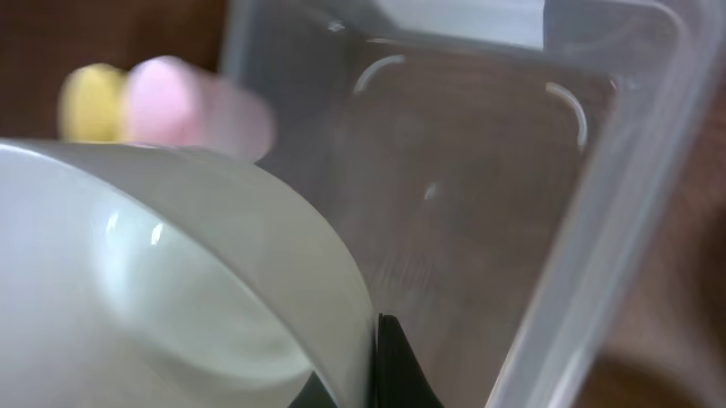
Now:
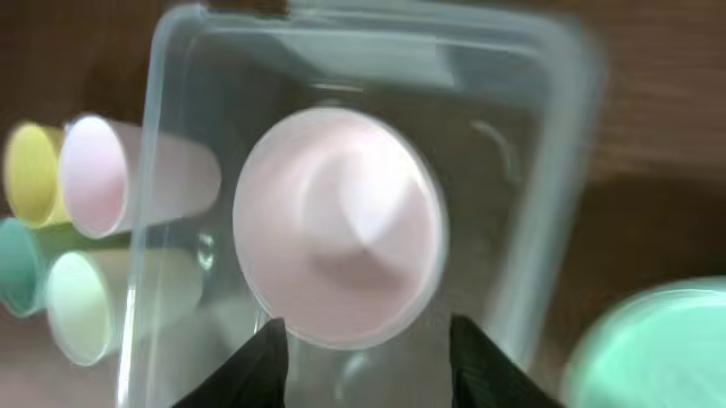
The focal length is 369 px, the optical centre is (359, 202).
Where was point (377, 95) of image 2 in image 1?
[445, 53]
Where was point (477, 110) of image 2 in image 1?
[552, 72]
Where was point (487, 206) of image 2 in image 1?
[553, 171]
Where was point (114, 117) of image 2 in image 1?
hidden
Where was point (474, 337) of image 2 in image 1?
on the gripper
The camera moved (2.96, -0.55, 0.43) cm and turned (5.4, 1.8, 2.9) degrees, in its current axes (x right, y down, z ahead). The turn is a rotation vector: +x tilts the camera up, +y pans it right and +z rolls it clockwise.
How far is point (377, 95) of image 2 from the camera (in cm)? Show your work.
Same point in image 1: (445, 53)
Lens distortion: small
With the camera's turn undone = (445, 53) rotated by (-5.4, -1.8, -2.9) degrees = (424, 89)
Shift in x = 424 − 377 = 47 px
Pixels from centre = 424 − 359 = 65 px
Depth = (focal length × move right − pixels from centre × move ahead) ÷ shift = (369 × 2.96 − 65 × 0.43) ÷ 47 = (1092.24 − 27.95) ÷ 47 = 1064.29 ÷ 47 = 22.6 cm
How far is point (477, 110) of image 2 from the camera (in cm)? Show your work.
Same point in image 1: (552, 72)
Lens distortion: small
With the camera's turn undone = (552, 72) rotated by (-5.4, -1.8, -2.9) degrees = (527, 103)
Shift in x = 527 − 477 = 50 px
Pixels from centre = 527 − 359 = 168 px
Depth = (focal length × move right − pixels from centre × move ahead) ÷ shift = (369 × 2.96 − 168 × 0.43) ÷ 50 = (1092.24 − 72.24) ÷ 50 = 1020 ÷ 50 = 20.4 cm
